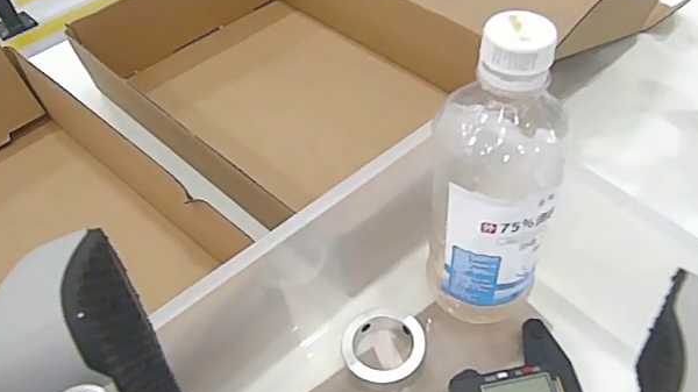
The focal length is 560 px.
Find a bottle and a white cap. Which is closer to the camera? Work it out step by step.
Bottle: at (497, 135), depth ≈ 24.0 cm
White cap: at (518, 45), depth ≈ 21.5 cm
Depths: 21.5 < 24.0
Answer: white cap
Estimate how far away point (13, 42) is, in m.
1.98
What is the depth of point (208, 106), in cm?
46.9
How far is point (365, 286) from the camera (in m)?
0.35
